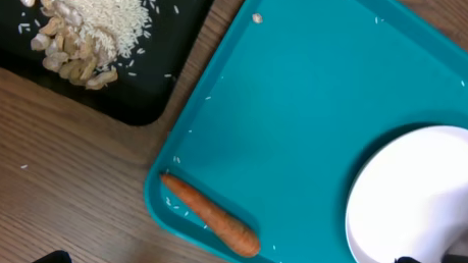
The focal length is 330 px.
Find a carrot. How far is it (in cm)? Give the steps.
Location: (238, 237)
Edges: (179, 179), (256, 254)
Apparent size = √((256 − 179)² + (254 − 179)²) = 107 px
Physical size ≈ 11.0 cm
Depth = focal length × physical size / apparent size = 330 × 11.0 / 107 = 33.9 cm
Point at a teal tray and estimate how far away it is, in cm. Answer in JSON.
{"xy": [338, 75], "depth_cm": 32.8}
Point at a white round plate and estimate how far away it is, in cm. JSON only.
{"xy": [428, 207], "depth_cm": 37.0}
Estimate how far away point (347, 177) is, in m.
0.355
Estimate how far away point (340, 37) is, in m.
0.320
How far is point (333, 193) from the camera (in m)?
0.358
